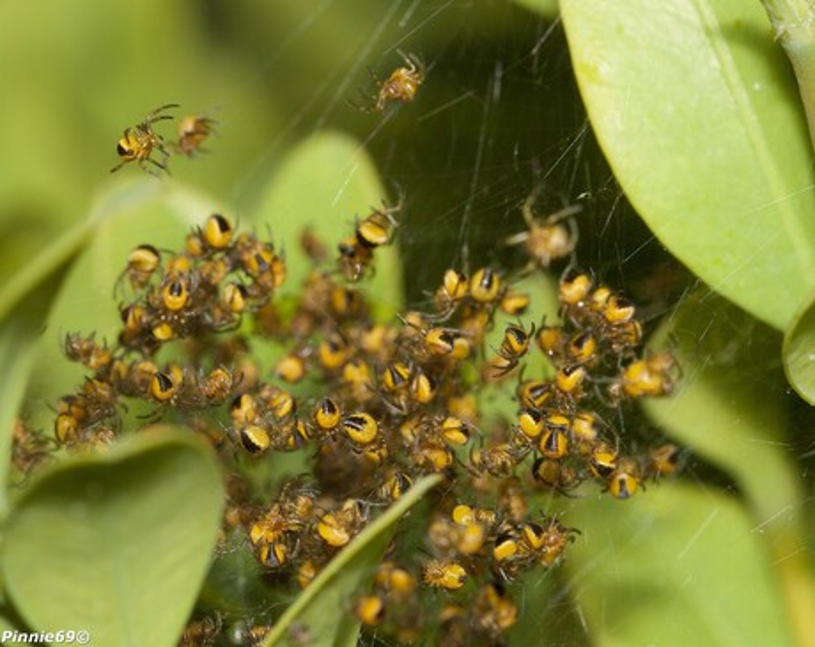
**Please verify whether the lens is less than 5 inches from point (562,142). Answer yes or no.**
Yes.

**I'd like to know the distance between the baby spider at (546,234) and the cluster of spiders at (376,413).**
Straight line: 0.5 inches.

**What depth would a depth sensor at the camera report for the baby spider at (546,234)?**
Somewhere near 3.3 inches.

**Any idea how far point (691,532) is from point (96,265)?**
Close to 1.2 inches.

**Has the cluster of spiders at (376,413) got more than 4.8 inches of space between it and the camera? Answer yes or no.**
No.

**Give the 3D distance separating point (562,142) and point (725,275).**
0.5 inches or so.

